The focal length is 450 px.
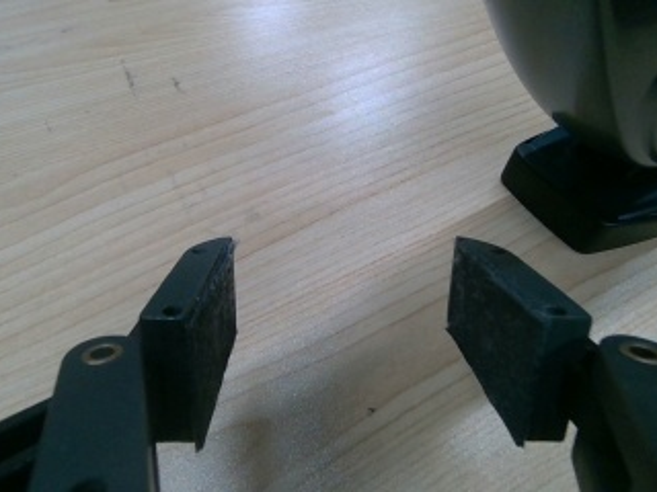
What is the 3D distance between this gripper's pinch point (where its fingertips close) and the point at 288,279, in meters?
0.039

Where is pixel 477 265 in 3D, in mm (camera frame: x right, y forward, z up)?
(30, 92, -4)

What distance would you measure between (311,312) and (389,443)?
44 millimetres

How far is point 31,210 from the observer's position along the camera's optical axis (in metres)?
0.167

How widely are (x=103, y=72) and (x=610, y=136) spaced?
0.229 meters

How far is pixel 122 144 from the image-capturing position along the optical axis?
19.1 cm

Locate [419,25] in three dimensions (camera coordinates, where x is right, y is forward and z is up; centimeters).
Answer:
(5.2, 25.7, 12.6)

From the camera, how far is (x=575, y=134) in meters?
0.131

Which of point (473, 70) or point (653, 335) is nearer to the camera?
point (653, 335)

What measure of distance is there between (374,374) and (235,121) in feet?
0.430

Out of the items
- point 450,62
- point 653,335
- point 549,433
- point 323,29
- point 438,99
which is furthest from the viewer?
point 323,29

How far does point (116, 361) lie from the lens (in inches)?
2.49

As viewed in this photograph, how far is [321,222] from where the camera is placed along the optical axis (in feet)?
0.540

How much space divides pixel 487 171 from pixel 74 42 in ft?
0.779

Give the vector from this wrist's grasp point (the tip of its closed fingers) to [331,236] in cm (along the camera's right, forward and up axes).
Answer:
(-0.1, 4.7, 1.1)

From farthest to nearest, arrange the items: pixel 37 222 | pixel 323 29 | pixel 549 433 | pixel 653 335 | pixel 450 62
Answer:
pixel 323 29
pixel 450 62
pixel 37 222
pixel 653 335
pixel 549 433

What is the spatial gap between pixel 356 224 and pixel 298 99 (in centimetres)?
8.2

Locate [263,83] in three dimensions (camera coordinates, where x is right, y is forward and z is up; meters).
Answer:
(-0.033, 0.221, 0.082)

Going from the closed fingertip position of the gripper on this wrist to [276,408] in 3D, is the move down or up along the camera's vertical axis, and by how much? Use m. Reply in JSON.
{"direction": "down", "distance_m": 0.038}

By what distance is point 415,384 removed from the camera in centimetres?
12.8

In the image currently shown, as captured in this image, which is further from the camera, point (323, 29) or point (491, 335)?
point (323, 29)

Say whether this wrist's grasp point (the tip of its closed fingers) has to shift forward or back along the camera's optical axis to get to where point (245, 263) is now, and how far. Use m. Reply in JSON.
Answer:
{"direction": "forward", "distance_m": 0.039}

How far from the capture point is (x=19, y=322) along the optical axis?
137 mm

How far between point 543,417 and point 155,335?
0.065m

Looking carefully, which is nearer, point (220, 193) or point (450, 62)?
point (220, 193)

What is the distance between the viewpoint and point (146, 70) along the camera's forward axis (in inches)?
8.99

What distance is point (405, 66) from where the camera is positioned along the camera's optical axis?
0.231 meters
